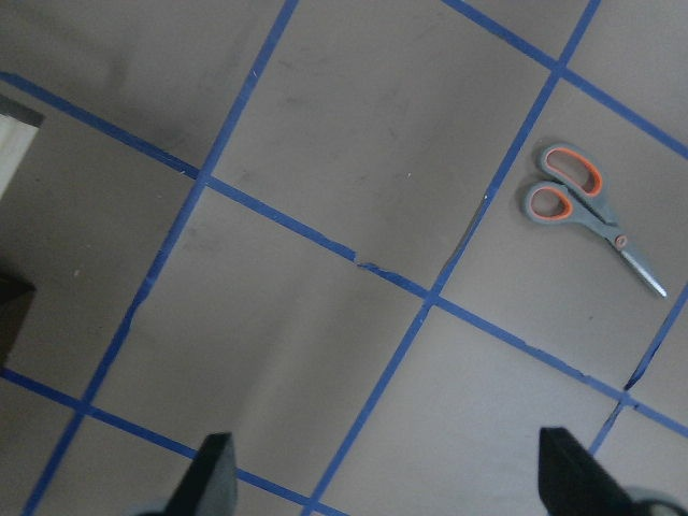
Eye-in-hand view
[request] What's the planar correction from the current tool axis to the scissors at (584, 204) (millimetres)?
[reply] It's 216 millimetres right and 80 millimetres up in the gripper's frame.
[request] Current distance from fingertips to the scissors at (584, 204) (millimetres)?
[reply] 399 millimetres in a straight line.
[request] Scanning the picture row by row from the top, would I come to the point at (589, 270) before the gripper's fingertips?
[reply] Yes.
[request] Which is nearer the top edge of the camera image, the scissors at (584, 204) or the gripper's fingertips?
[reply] The scissors at (584, 204) is closer to the top edge than the gripper's fingertips.
